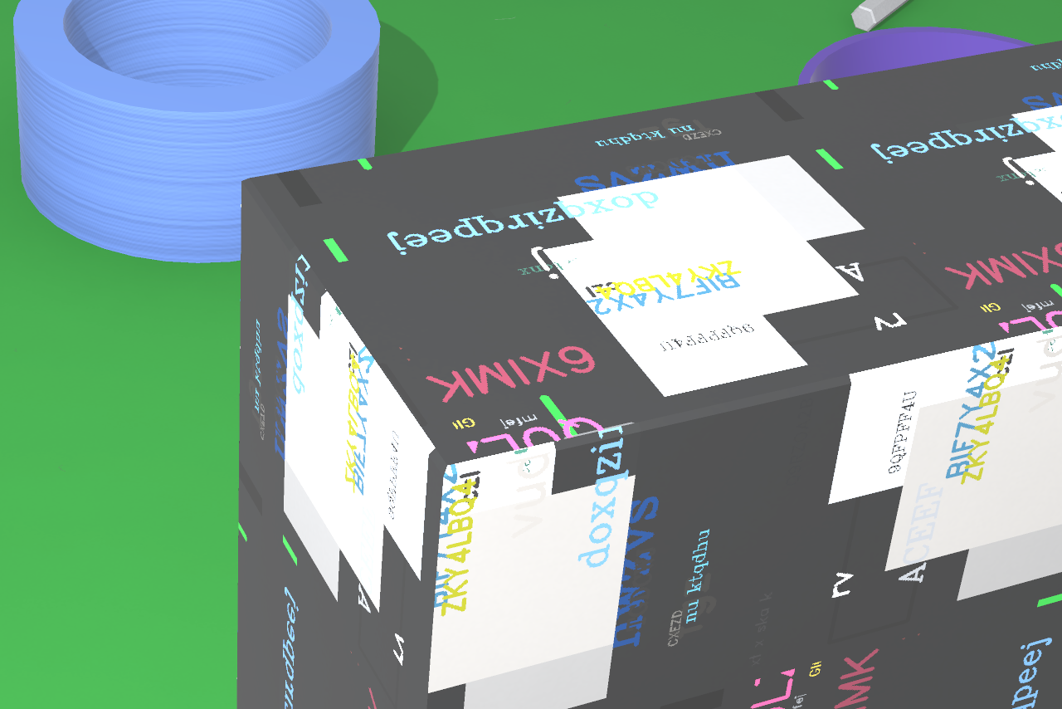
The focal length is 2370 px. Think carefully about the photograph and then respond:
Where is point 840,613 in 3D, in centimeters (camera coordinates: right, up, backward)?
(4.1, -3.4, -31.4)

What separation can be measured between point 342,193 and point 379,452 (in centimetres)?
4.4

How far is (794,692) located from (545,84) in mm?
463

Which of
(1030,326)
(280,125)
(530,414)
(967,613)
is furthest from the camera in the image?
(280,125)

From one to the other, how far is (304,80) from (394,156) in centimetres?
33.5

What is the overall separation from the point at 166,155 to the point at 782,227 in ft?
1.157

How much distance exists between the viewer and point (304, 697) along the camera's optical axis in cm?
33.7

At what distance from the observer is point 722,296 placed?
301mm

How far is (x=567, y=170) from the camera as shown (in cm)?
32.4

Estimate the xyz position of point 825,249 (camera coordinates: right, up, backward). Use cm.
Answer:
(3.9, 1.4, -31.3)

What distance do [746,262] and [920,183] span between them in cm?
3.5

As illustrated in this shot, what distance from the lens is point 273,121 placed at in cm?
64.3

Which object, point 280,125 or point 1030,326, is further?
point 280,125

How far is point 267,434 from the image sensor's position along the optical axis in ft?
1.077

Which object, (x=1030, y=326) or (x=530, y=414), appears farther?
(x=1030, y=326)

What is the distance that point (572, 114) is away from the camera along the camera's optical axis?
2.449 feet

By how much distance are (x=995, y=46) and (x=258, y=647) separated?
0.358 meters

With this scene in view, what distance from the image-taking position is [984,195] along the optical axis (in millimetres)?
327

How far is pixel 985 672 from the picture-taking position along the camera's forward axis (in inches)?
13.23

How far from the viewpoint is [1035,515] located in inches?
12.62

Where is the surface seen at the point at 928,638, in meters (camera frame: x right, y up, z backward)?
(0.054, -0.039, -0.325)

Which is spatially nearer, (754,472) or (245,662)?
(754,472)

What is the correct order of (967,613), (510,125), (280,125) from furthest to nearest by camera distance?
(510,125)
(280,125)
(967,613)
